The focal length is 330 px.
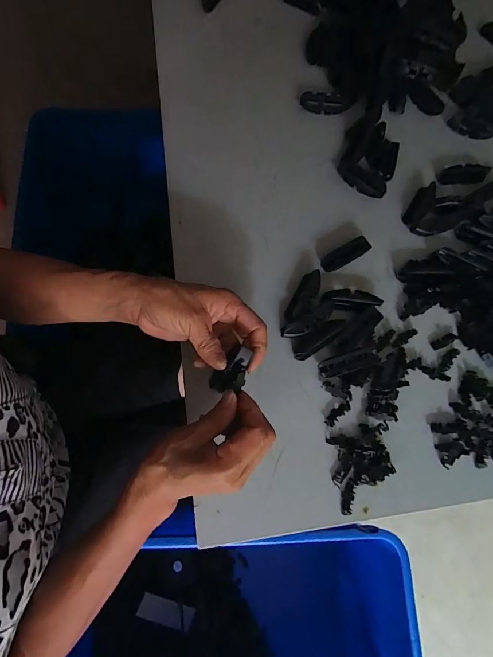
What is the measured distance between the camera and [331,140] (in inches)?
18.76

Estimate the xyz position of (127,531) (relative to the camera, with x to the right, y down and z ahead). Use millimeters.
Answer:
(-100, 170, 269)

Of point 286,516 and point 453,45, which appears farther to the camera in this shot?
point 453,45

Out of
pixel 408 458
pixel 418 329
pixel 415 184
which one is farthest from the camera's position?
pixel 415 184

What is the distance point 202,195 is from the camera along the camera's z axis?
43.0 centimetres

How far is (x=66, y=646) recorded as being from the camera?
269 mm

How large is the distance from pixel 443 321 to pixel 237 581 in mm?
769

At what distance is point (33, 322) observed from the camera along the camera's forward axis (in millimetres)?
340

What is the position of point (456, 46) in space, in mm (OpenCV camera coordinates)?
(334, -450, 542)

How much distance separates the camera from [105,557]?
0.270 meters

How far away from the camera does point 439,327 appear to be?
0.418 m

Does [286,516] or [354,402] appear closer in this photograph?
[286,516]

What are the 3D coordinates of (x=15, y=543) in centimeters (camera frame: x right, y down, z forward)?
(-15.4, 14.4, 21.0)

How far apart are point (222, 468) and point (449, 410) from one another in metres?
0.289

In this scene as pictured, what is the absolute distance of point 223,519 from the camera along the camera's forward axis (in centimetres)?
32.1

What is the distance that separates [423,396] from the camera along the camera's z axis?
0.387 m

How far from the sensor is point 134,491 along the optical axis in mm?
266

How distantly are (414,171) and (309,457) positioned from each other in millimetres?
426

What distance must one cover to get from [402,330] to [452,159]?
29.4cm

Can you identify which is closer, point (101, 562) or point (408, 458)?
point (101, 562)

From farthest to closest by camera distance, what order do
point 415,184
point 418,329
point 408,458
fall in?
point 415,184 > point 418,329 > point 408,458

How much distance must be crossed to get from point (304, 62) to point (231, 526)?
0.659m

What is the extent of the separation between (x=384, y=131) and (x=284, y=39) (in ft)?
0.753
